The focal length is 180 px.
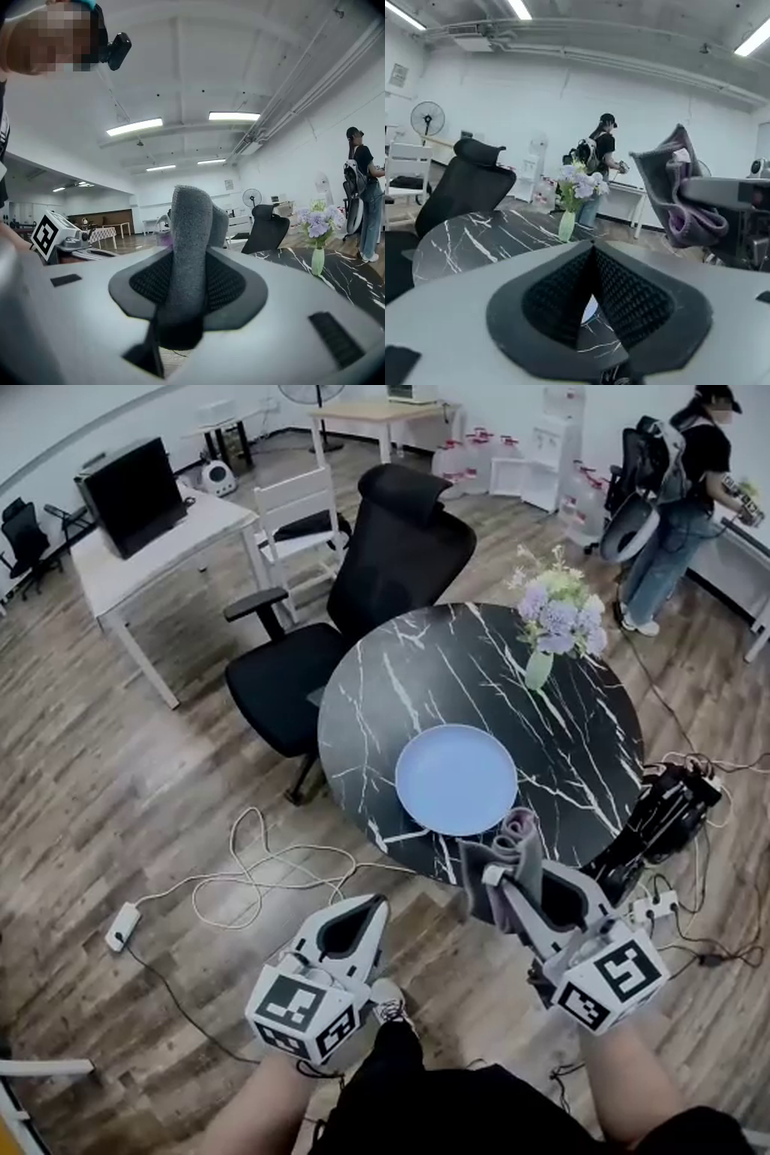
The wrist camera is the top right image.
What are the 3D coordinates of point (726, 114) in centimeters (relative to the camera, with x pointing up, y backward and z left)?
(133.0, -262.0, -281.5)

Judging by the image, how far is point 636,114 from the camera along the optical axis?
9.731 ft

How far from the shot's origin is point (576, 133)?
3177 mm

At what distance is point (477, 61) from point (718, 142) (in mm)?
5468

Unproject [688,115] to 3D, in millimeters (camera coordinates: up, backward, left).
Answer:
(1320, -2790, -2032)

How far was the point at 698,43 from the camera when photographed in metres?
1.713

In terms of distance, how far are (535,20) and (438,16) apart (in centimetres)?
298.4

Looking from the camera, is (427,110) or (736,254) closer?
(736,254)

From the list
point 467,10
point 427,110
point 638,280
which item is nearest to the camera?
point 638,280

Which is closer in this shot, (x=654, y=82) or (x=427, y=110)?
(x=654, y=82)

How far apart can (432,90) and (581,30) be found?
4.080 m

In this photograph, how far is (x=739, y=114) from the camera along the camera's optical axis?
2555 millimetres

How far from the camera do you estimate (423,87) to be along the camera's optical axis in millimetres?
3654

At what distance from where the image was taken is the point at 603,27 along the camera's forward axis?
7.793ft

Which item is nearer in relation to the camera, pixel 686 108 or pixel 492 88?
pixel 686 108

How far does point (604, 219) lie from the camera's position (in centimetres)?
331.8

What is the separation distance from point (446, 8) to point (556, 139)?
382.1cm

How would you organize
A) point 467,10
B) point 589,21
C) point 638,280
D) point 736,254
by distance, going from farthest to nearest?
point 467,10
point 589,21
point 736,254
point 638,280

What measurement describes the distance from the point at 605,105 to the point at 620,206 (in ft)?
5.996

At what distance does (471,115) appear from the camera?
11.404ft

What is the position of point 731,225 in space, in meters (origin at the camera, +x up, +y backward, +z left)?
(-0.048, -0.181, -0.178)

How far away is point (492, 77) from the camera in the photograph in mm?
3306

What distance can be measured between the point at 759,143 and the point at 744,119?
568 mm
